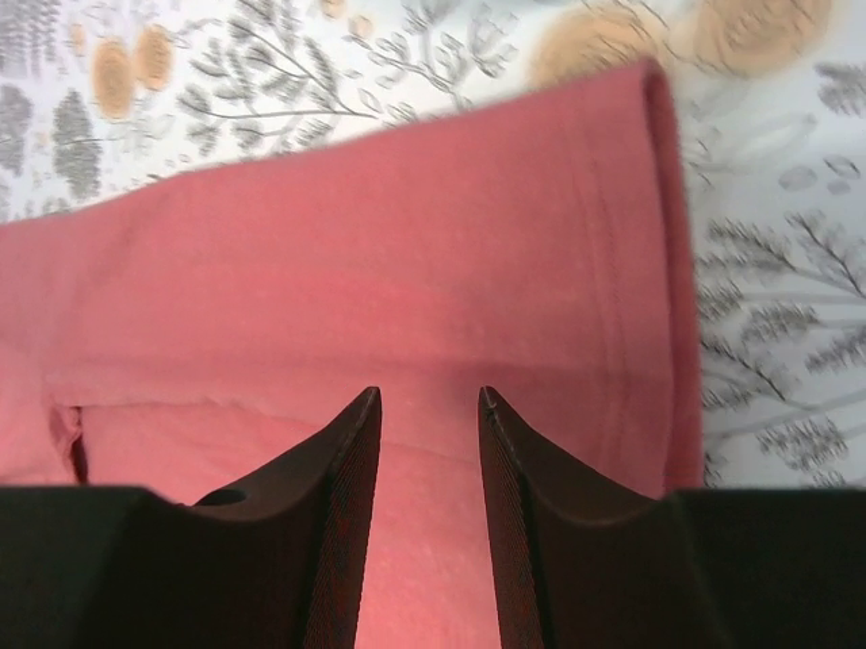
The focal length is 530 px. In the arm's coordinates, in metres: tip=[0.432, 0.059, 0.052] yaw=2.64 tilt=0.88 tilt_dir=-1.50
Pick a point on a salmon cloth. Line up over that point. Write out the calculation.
Salmon cloth: at (196, 318)
Going straight down, the gripper lands at: (496, 369)
Gap right in the image: about -0.164 m
Gap up in the image: about 0.005 m
Image right, in the arm's axes = (cos(yaw), sin(yaw)) = (cos(2.64), sin(2.64)) = (-0.877, 0.481)
Image up, in the arm's axes = (-sin(yaw), cos(yaw)) = (-0.481, -0.877)
Move = gap right * image right + gap up * image up = -0.164 * (-0.877, 0.481) + 0.005 * (-0.481, -0.877) = (0.141, -0.083) m
Target = tip + move = (0.432, 0.059) + (0.141, -0.083) = (0.573, -0.024) m
Length of the move = sqrt(0.141^2 + (-0.083)^2) = 0.164 m
Already lined up (within 0.02 m)? 0.164 >= 0.02, so no
